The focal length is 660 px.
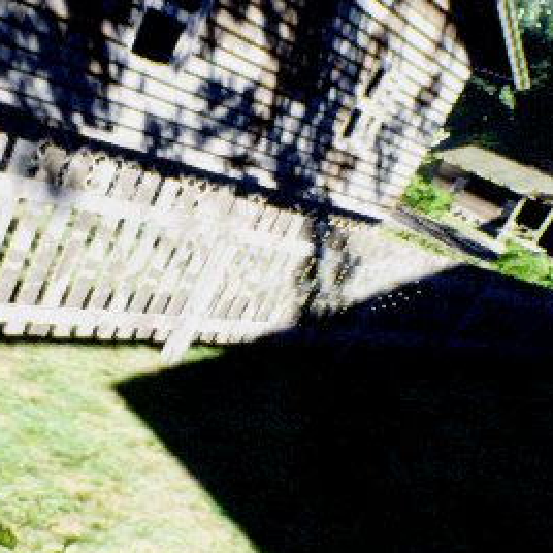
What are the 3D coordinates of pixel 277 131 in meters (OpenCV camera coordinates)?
(-0.07, -2.36, 10.94)

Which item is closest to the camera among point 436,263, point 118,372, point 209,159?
point 118,372

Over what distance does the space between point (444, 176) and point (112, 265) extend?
222 feet

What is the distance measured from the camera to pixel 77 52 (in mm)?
7577

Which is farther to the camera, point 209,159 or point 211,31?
point 209,159

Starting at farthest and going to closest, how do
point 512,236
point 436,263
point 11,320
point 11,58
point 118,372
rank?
point 512,236
point 436,263
point 11,58
point 118,372
point 11,320

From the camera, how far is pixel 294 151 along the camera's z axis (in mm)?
11513

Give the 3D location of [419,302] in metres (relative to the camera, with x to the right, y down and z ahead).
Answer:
(1.55, 0.30, 8.14)

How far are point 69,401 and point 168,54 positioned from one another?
16.7 metres

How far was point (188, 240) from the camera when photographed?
4.72 meters

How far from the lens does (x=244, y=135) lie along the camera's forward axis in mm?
10424

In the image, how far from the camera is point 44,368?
419cm

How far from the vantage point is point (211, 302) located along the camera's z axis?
5286 millimetres

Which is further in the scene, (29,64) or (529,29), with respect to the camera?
(529,29)

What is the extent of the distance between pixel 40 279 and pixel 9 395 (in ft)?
2.40

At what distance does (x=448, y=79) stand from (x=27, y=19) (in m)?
9.12

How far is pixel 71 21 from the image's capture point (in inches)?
288

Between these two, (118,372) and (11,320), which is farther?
(118,372)

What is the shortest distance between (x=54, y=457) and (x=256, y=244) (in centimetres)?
242

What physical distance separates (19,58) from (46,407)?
4.87 metres

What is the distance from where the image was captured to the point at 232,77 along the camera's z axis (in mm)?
9615

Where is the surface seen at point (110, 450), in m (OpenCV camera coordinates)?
(-0.98, 1.02, 3.75)

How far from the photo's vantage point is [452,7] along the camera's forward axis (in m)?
12.6
